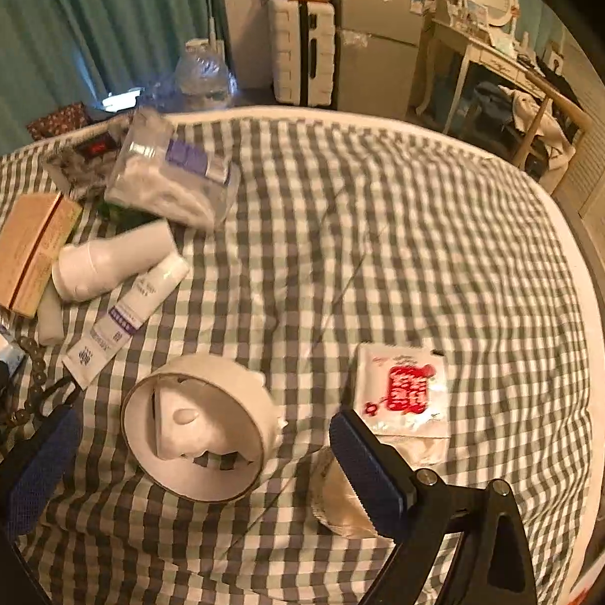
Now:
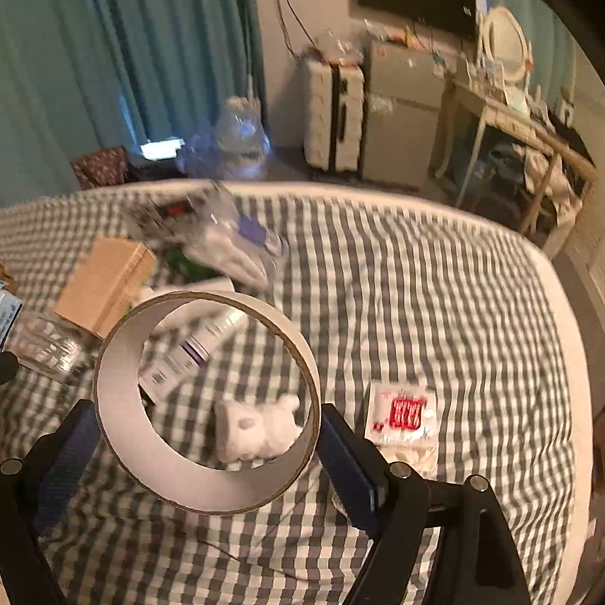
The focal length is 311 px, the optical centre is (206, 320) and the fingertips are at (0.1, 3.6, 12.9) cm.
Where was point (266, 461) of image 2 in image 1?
[223, 457]
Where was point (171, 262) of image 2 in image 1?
[102, 210]
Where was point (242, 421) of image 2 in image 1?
[179, 413]
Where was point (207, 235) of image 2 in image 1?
[128, 169]
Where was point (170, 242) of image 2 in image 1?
[98, 187]
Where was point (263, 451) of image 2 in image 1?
[213, 446]
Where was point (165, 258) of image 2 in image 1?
[96, 207]
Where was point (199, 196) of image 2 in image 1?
[122, 125]
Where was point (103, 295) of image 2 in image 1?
[21, 262]
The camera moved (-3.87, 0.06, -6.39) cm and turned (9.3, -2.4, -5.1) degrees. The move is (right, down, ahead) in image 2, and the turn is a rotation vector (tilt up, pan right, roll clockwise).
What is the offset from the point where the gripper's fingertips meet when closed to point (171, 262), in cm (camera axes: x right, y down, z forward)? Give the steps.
Same point in image 1: (102, 210)
Lens distortion: too large to triangulate
Estimated depth ≈ 33.6 cm
Right of the camera = (x - centre x) · depth / focal length = (171 - 206) · 33.6 / 311 = -3.8 cm
Down from the camera = (y - centre y) · depth / focal length = (262 - 320) · 33.6 / 311 = -6.3 cm
Offset = (right, down, depth) - fingertips = (-3.8, -6.3, 33.6) - (0.1, 3.6, 12.9) = (-3.9, -9.9, 20.7) cm
Between the fingers? no
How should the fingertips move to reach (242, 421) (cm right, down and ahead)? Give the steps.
Same point in image 1: (179, 413)
Lens distortion: small
Corrected for the turn = (179, 413) rotated by (-9.3, 2.4, 5.1) degrees = (180, 468)
Parallax in x = 180 - 242 = -62 px
Pixels from centre = 180 - 206 = -26 px
Depth = (focal length · move right - pixels from centre · move ahead) / parallax = (311 · (-3.87) - (-26) · (-6.39)) / (-62) = (-1203.57 - 166.14) / (-62) = -1369.71 / (-62) = 22.1 cm
Right of the camera ≈ 2.7 cm
Down from the camera ≈ 7.5 cm
Offset = (right, down, depth) - fingertips = (2.7, 7.5, 22.1) - (0.1, 3.6, 12.9) = (2.6, 3.9, 9.2) cm
Between the fingers? no
